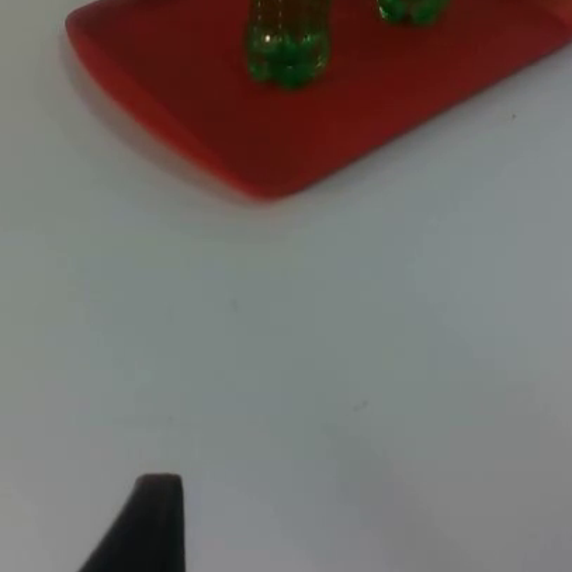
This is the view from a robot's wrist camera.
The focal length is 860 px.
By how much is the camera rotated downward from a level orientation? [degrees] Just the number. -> 49
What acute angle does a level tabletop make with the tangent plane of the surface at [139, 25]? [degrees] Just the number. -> 8
